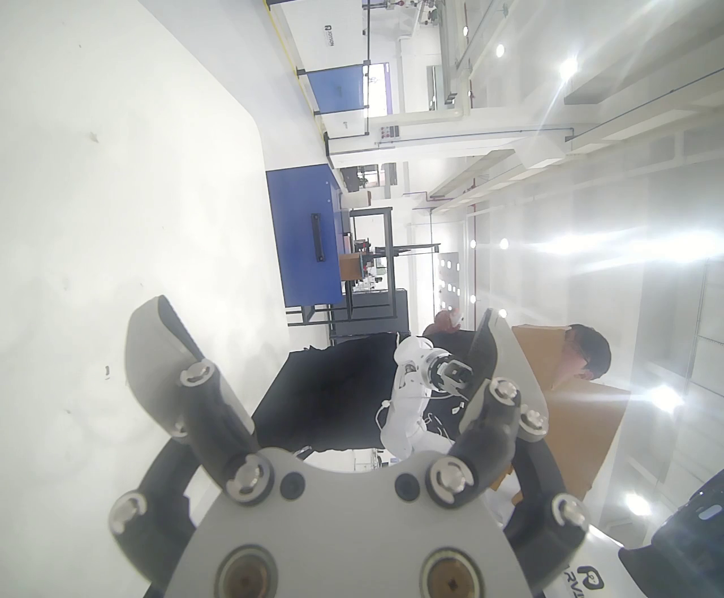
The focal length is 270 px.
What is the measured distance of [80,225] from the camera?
0.211 m

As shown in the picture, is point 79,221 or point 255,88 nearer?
point 79,221

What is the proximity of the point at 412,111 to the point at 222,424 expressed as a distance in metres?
7.302

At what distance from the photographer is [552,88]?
4.315m

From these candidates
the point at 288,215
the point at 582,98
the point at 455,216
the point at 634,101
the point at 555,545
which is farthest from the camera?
the point at 455,216

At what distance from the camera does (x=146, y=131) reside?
28.9 centimetres

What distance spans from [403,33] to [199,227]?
7.060 meters

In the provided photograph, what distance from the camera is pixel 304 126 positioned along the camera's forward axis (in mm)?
4298

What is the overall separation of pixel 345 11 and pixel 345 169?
3.917 meters

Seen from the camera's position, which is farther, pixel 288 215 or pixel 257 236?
pixel 288 215

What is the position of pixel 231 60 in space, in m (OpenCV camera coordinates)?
(-0.943, -1.857, 1.992)

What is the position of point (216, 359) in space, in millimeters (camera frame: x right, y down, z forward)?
(-200, 88, 395)

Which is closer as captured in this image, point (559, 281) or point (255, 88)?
point (255, 88)

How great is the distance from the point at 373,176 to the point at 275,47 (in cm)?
413.4

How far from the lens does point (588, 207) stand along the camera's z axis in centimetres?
436.7

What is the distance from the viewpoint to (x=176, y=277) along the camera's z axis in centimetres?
32.7

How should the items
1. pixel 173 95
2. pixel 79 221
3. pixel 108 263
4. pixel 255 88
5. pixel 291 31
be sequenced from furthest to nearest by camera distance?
1. pixel 291 31
2. pixel 255 88
3. pixel 173 95
4. pixel 108 263
5. pixel 79 221

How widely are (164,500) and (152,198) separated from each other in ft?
1.088

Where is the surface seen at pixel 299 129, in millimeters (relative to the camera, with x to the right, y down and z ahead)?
(-791, -2545, 4008)

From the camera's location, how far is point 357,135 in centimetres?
605.7

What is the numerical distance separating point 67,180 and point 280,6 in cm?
431.1

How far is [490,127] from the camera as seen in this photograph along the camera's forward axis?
17.701 ft

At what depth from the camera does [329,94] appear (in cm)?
456.4
